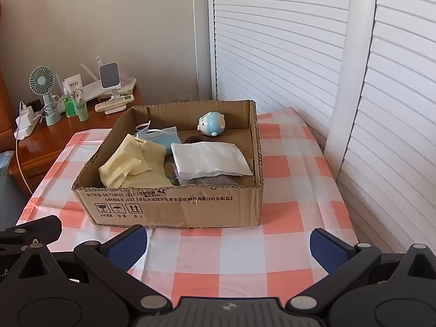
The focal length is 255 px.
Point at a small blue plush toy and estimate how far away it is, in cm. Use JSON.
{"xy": [211, 122], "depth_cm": 46.0}
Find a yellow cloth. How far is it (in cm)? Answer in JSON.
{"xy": [132, 160], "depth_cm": 35.2}
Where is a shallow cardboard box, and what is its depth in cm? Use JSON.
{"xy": [173, 205], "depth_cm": 30.4}
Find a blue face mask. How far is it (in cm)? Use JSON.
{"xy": [159, 135], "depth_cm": 42.4}
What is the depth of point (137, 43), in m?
0.887
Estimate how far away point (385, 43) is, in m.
0.270
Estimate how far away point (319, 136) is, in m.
0.537
